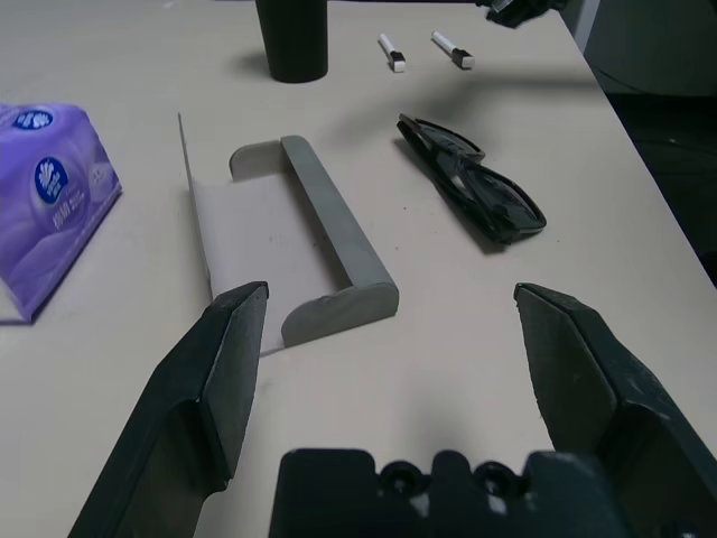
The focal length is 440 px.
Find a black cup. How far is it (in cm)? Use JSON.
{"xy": [295, 25], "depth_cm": 40.2}
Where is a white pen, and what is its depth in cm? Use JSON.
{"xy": [462, 58], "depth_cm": 45.2}
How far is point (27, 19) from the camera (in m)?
0.656
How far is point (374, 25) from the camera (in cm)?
57.9
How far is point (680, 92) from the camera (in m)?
1.876
